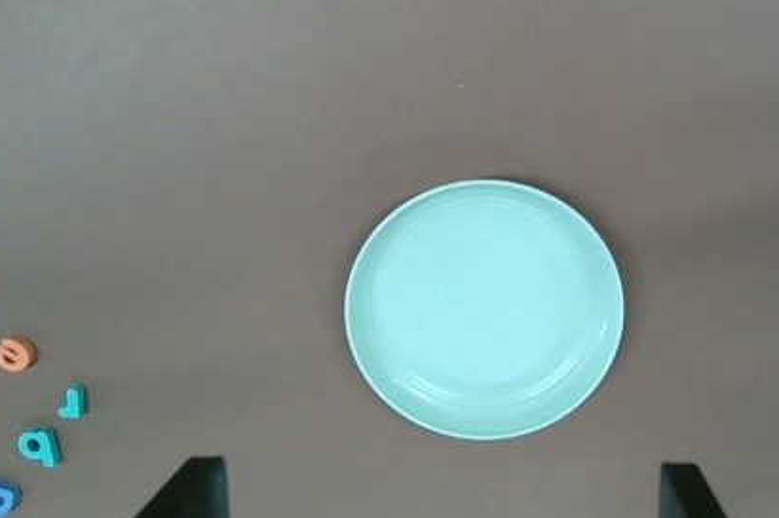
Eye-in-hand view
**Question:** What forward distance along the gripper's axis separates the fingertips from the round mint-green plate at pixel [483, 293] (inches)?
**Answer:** 14.7 in

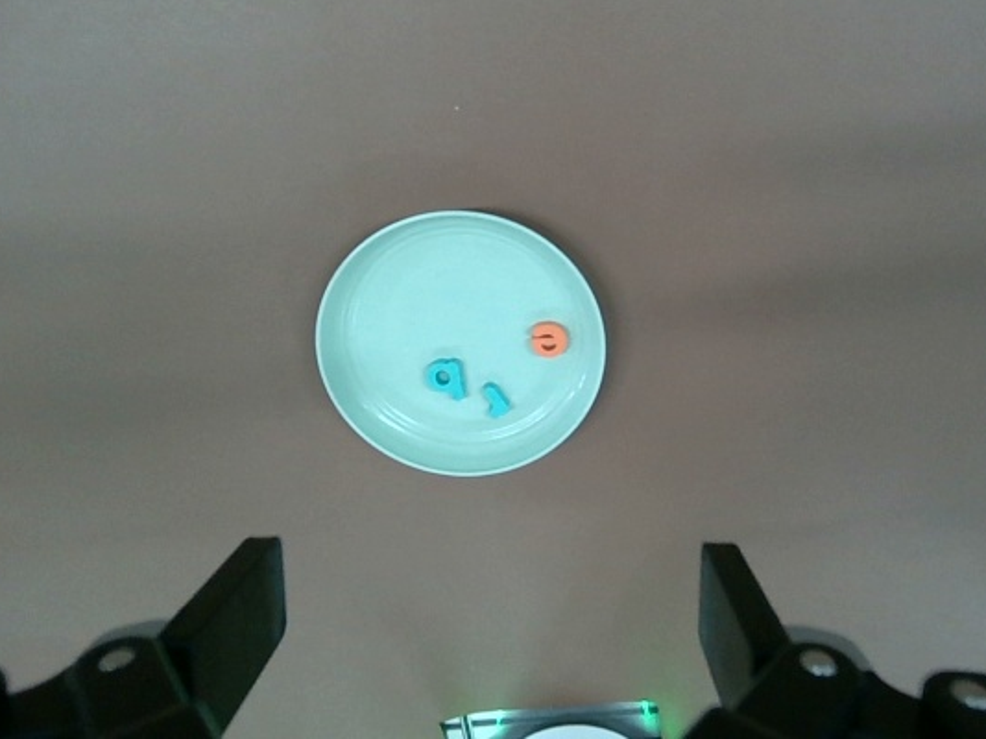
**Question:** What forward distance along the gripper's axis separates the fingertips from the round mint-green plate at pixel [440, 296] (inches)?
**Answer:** 13.3 in

